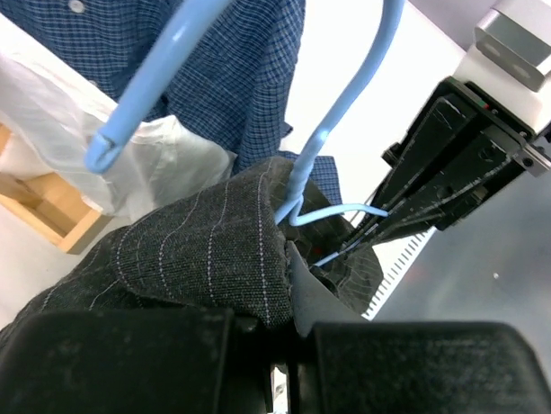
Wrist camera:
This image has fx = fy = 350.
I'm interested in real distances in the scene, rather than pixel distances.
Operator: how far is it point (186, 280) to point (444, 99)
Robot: 0.190 metres
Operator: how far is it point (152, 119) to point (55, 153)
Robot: 0.173 metres
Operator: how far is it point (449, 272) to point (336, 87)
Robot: 0.395 metres
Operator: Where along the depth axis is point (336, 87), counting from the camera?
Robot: 0.658 metres
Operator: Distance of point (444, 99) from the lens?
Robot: 0.206 metres
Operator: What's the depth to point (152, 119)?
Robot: 0.471 metres
